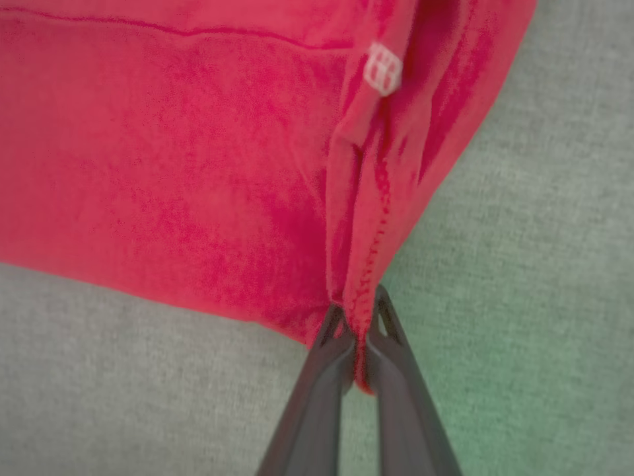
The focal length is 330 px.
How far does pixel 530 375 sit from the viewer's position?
0.302ft

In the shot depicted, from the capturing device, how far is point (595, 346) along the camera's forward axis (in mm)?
88

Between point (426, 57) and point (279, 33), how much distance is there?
0.04 metres

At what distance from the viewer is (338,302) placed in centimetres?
9.3

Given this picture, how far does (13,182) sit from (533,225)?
0.544 ft

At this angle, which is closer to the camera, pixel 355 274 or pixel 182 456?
pixel 355 274

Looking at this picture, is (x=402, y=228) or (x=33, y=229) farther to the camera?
(x=33, y=229)

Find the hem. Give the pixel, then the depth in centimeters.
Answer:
(362,291), 8.7 centimeters

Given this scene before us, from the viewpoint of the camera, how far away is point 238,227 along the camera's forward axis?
101 millimetres

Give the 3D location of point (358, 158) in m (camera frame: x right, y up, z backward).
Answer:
(0.011, 0.021, -0.087)

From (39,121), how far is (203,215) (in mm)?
62

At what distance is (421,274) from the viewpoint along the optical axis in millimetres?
96

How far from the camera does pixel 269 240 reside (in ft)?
0.33

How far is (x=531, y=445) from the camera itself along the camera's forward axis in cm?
9.4

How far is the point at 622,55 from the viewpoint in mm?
82

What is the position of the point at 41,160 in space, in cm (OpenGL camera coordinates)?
(-8.8, 2.5, -11.1)

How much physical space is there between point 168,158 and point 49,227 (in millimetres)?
49
